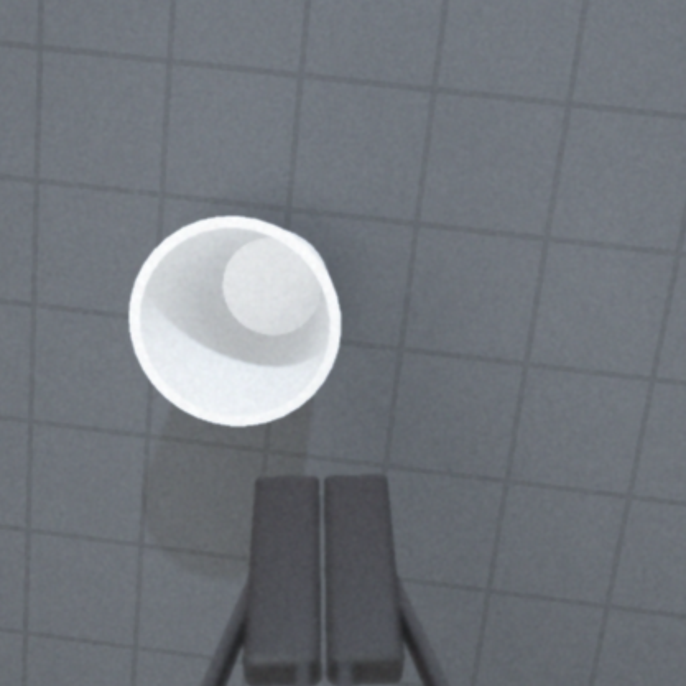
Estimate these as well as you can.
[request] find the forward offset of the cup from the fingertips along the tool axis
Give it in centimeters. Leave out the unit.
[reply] 17.5
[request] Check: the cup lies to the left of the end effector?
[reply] yes
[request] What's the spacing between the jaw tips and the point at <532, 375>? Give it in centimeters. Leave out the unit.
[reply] 22.5
